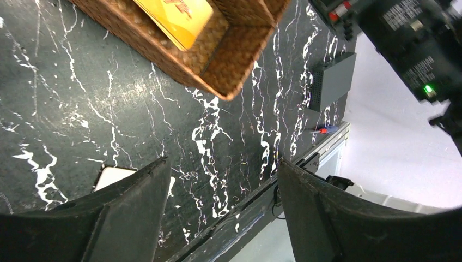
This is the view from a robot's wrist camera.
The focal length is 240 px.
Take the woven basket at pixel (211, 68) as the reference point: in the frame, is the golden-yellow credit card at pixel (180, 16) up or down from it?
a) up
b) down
a) up
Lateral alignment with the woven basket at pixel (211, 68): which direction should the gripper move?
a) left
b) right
a) left
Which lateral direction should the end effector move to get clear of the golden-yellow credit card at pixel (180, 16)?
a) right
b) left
a) right
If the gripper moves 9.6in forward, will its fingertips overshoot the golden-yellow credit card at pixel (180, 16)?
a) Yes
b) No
a) Yes
